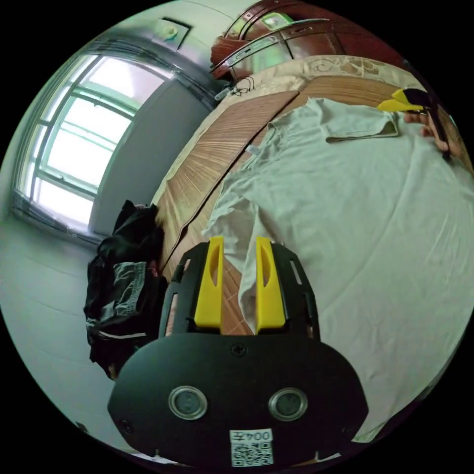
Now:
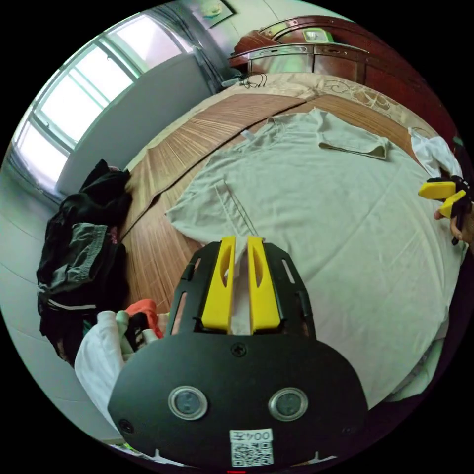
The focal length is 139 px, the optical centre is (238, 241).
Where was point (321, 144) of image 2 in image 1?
[328, 139]
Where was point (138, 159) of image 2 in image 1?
[160, 192]
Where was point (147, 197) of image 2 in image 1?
[177, 230]
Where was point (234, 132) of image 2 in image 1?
[240, 149]
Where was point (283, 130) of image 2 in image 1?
[286, 134]
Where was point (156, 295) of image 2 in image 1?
hidden
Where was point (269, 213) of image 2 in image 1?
[289, 232]
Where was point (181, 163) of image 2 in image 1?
[199, 192]
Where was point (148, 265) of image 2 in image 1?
hidden
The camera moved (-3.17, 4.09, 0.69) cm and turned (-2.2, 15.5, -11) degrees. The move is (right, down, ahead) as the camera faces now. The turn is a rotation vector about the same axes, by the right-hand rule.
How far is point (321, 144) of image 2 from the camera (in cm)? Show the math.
In image 1: (328, 139)
Lens distortion: too large to triangulate
Depth: about 27.6 cm
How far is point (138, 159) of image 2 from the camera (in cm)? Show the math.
In image 1: (160, 192)
Lens distortion: too large to triangulate
Depth: about 83.1 cm
